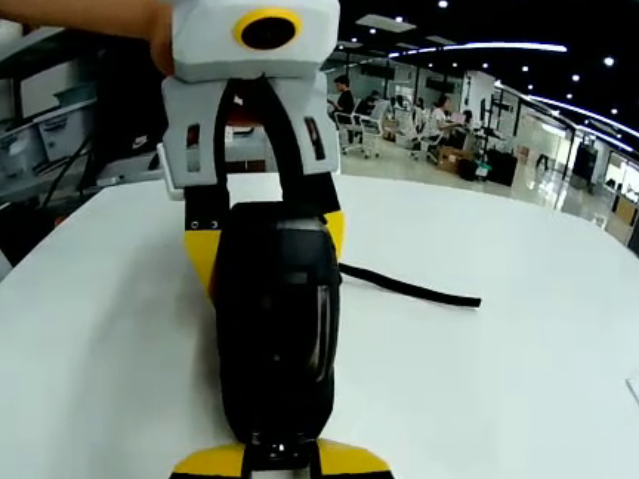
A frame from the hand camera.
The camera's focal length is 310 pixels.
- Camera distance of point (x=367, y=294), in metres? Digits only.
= 0.221
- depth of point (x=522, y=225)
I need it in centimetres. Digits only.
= 43.1
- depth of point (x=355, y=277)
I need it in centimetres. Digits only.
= 23.5
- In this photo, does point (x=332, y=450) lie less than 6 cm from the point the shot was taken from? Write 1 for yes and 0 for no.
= 0
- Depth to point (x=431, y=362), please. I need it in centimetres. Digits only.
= 16.7
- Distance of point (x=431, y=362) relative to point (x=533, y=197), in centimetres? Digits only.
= 490.1
